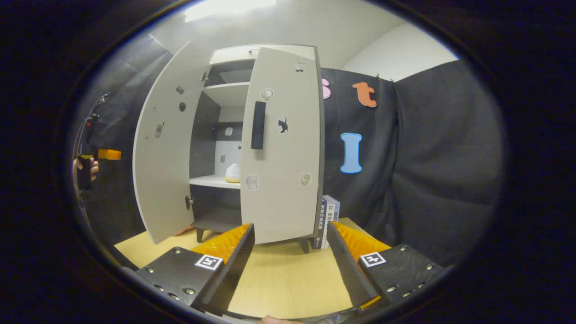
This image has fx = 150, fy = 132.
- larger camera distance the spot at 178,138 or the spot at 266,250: spot at 266,250
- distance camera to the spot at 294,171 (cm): 43.8
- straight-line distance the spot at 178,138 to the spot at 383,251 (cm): 57.2
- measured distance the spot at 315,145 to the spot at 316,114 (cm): 12.4
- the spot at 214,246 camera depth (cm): 8.7
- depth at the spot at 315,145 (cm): 45.4
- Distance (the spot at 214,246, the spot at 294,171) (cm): 36.3
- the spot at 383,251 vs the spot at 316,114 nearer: spot at 383,251
